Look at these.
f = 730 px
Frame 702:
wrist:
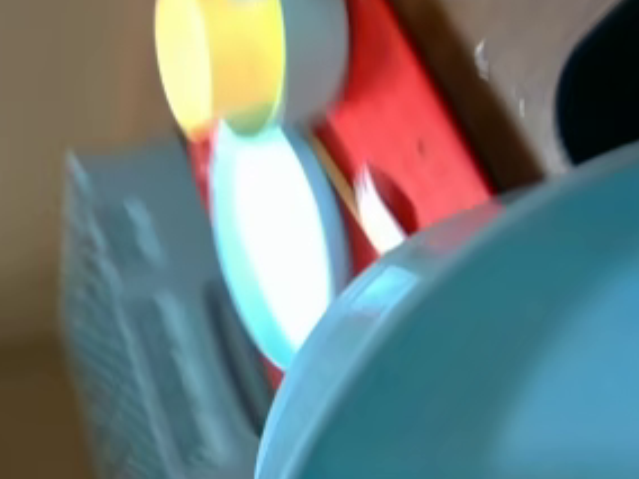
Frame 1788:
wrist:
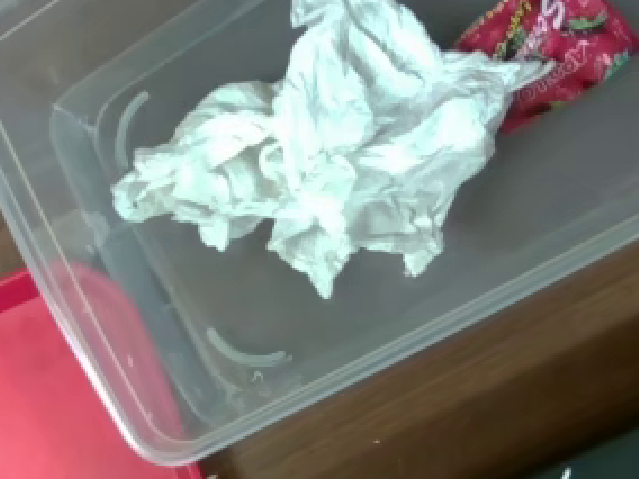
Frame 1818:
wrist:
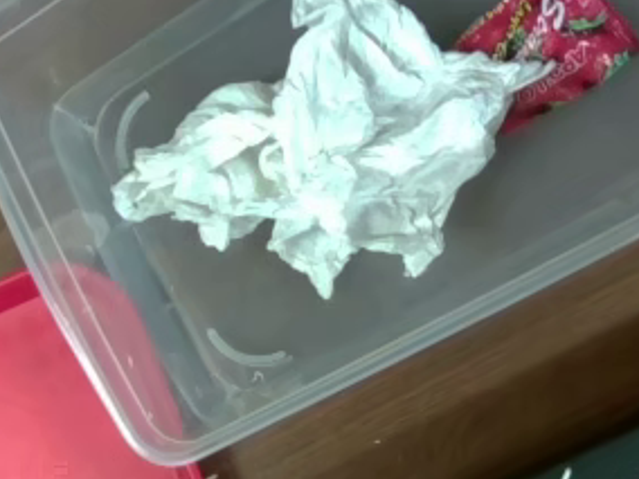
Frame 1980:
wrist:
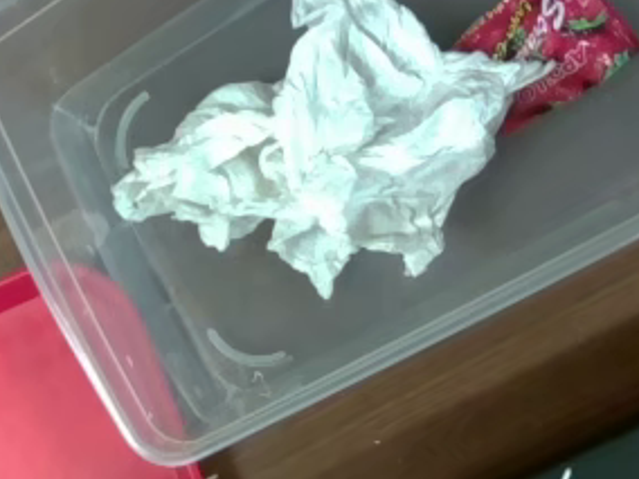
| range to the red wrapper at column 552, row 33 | 325 mm |
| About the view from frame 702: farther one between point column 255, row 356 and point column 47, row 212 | point column 47, row 212 |
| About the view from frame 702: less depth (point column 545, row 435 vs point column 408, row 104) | point column 545, row 435 |
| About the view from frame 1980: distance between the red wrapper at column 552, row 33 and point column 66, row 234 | 219 mm |
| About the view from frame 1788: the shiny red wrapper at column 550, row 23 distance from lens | 325 mm |
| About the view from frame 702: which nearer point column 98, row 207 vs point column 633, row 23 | point column 633, row 23 |
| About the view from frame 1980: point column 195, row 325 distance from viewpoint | 346 mm |
